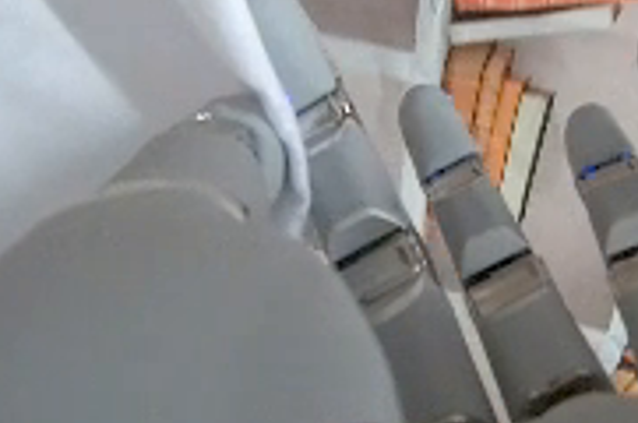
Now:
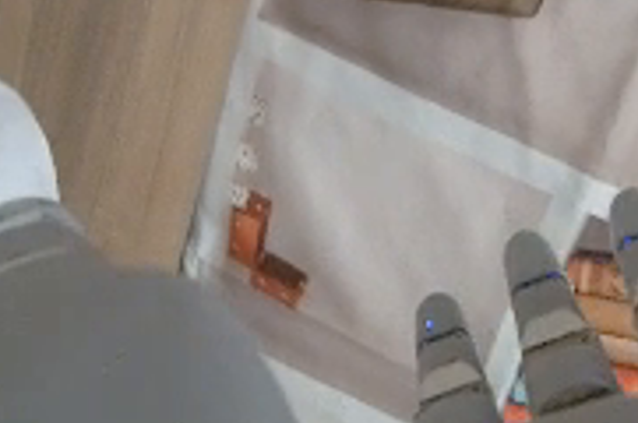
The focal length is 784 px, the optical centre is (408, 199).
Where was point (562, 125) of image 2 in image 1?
out of view
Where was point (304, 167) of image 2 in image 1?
out of view
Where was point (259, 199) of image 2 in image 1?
out of view
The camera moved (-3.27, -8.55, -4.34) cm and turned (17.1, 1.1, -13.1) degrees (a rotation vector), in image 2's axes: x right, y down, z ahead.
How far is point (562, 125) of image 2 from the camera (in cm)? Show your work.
Match in image 1: out of view, so can't triangulate
Depth ≈ 39.6 cm
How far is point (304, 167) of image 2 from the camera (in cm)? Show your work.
Match in image 1: out of view, so can't triangulate
Depth ≈ 45.3 cm
